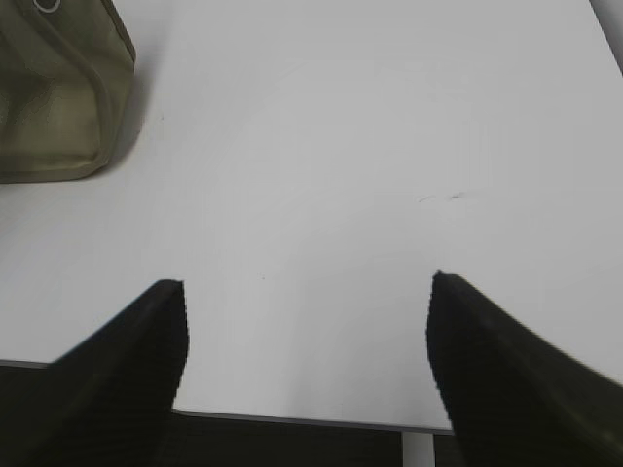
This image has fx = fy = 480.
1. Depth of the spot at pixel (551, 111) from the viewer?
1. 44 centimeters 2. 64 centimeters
1
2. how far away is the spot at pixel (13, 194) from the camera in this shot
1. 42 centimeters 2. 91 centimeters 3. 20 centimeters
1
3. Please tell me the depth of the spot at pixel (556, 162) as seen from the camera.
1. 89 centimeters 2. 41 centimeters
2
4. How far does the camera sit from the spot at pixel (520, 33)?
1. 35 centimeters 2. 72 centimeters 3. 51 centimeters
3
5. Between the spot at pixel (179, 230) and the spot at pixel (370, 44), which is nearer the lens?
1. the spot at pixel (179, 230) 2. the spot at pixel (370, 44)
1
